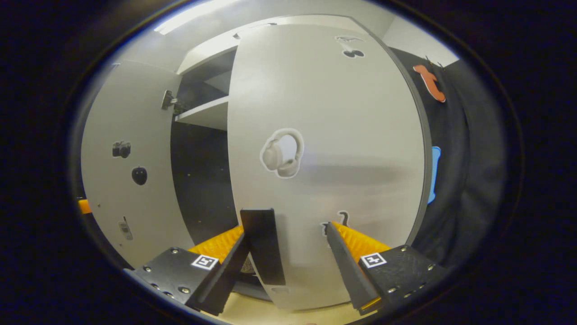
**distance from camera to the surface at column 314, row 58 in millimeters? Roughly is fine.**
150 mm

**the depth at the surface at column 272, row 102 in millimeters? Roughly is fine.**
162 mm

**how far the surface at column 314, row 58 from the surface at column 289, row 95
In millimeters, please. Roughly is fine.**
82 mm

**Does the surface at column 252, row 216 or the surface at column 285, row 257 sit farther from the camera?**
the surface at column 285, row 257

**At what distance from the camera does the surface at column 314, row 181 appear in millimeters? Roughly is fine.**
160 mm

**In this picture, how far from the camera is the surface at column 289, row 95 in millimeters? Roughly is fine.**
158 mm

